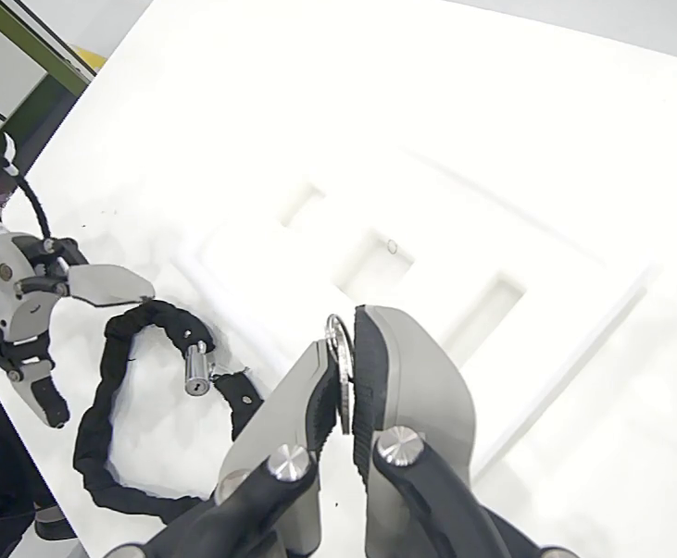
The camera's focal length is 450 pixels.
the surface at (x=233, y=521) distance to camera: 0.070 m
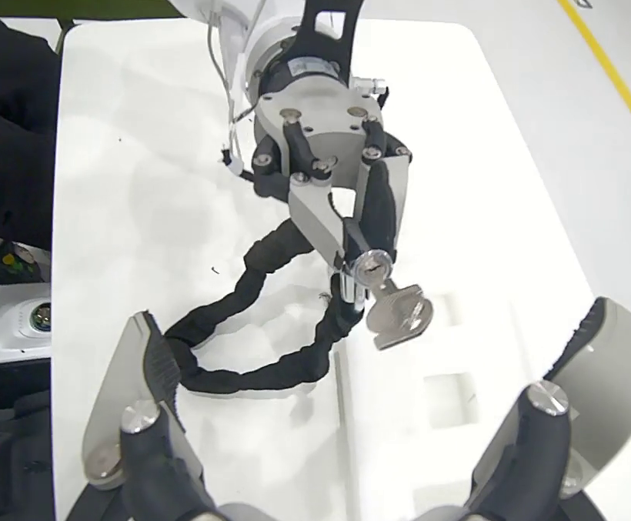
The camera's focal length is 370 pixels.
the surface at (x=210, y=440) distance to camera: 0.333 m
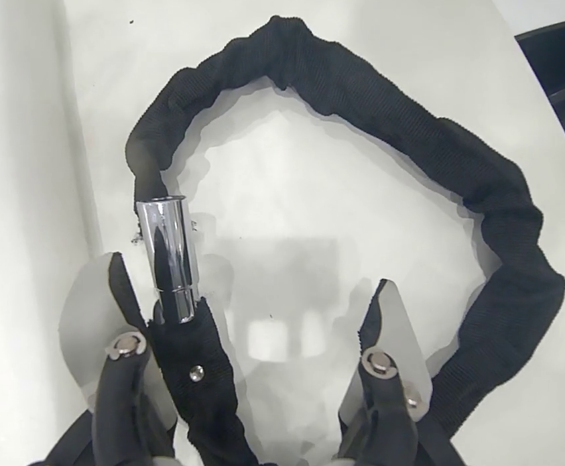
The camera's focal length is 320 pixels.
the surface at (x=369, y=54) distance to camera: 0.183 m
